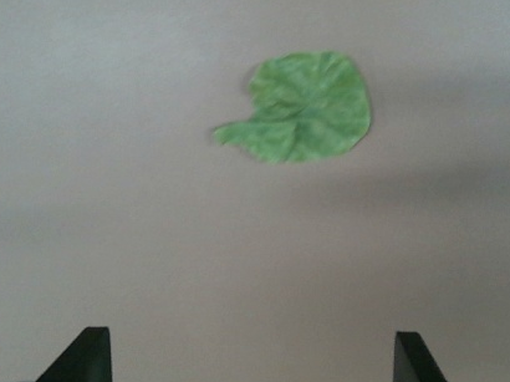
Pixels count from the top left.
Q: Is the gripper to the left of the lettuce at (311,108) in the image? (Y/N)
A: Y
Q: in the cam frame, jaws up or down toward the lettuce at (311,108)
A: up
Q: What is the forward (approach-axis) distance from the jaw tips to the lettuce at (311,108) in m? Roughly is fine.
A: 0.30 metres
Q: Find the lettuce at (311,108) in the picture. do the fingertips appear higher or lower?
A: lower
